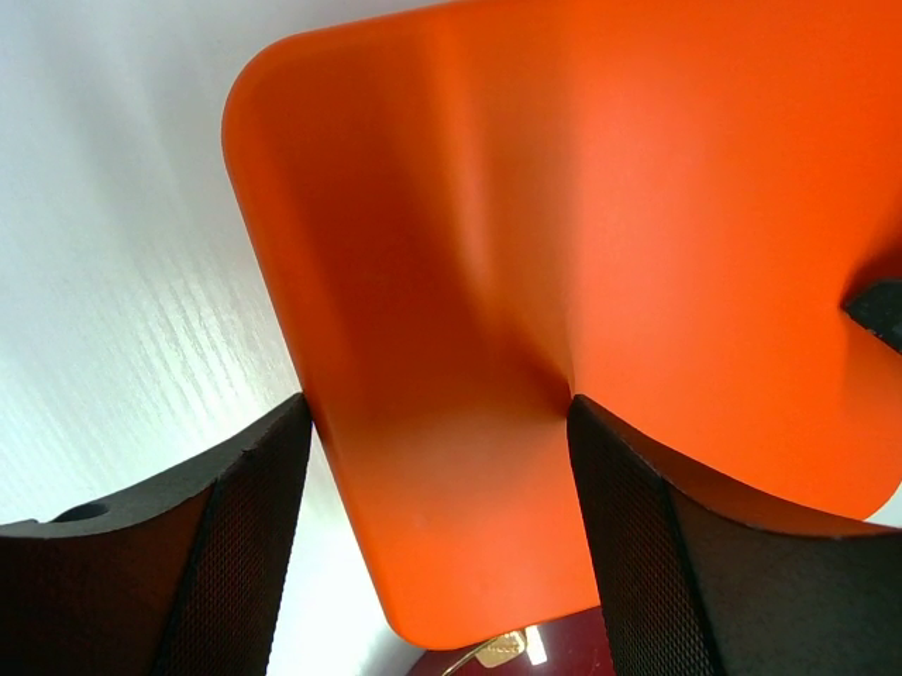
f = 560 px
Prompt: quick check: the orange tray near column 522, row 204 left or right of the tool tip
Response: right

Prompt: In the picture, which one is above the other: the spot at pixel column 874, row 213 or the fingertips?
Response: The spot at pixel column 874, row 213

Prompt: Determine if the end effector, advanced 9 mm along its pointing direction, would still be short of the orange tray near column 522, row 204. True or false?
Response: True

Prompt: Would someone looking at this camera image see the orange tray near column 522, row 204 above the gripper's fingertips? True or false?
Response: True

